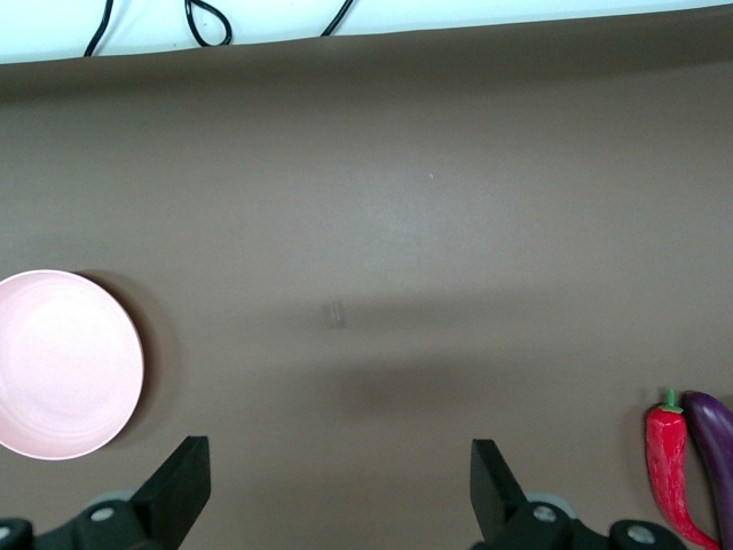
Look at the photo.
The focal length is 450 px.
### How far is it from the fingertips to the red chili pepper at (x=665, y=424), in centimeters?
39.8 cm.

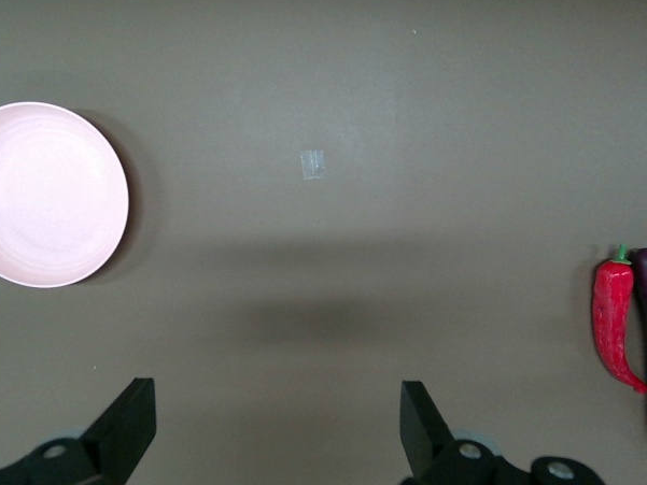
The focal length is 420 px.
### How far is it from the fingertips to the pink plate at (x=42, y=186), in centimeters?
42.6 cm.

